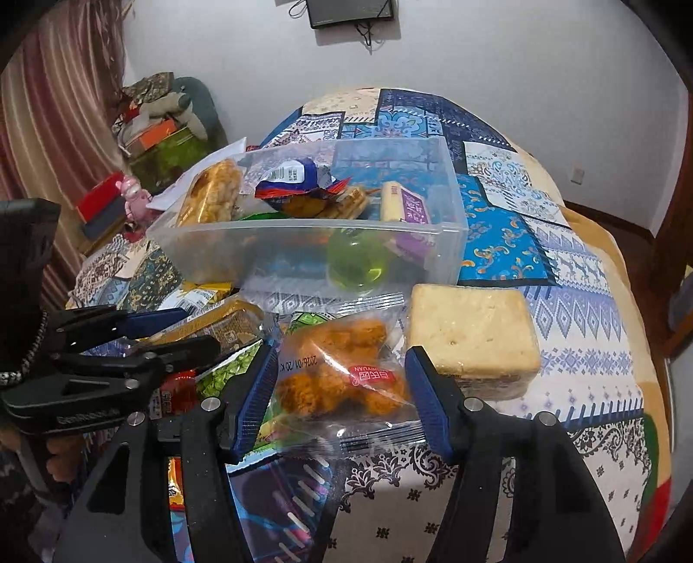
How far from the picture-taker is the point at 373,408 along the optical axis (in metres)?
0.11

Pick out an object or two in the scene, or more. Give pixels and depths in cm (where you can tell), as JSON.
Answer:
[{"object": "pale wrapped cake block", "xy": [472, 334], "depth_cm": 12.5}, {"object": "clear plastic bin", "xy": [303, 243]}, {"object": "stuffed toy", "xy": [198, 128], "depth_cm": 125.2}]

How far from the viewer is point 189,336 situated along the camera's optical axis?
5.98 inches

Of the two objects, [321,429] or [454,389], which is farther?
[321,429]

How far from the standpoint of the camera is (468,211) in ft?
0.82

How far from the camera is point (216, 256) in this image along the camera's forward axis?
19.5 cm

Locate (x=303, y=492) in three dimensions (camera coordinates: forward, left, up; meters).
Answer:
(0.110, 0.019, -0.107)

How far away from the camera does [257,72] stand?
3.593 feet

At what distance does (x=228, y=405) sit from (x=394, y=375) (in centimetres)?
7.4

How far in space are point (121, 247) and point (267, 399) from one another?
92.9 cm

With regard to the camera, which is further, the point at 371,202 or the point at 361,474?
the point at 371,202

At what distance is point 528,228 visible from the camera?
21.4cm

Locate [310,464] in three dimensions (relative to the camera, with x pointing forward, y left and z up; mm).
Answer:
(121, 15, -95)

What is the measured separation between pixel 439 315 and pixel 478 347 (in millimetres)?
28

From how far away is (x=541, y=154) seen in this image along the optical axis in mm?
990

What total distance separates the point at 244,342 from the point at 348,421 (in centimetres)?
8.5

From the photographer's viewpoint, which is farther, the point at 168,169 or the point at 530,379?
the point at 168,169

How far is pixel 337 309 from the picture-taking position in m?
0.19
